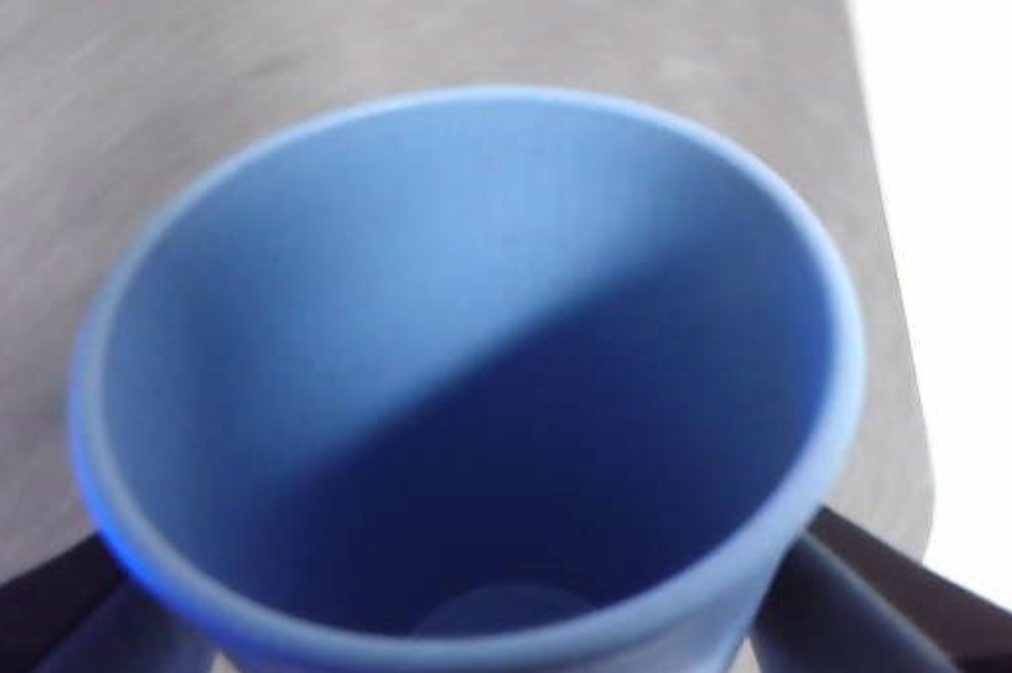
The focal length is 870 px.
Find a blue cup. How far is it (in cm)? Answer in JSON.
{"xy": [464, 397], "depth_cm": 13.7}
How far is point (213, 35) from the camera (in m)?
0.251
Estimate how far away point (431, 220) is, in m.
0.117
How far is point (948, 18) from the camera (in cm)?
62.8
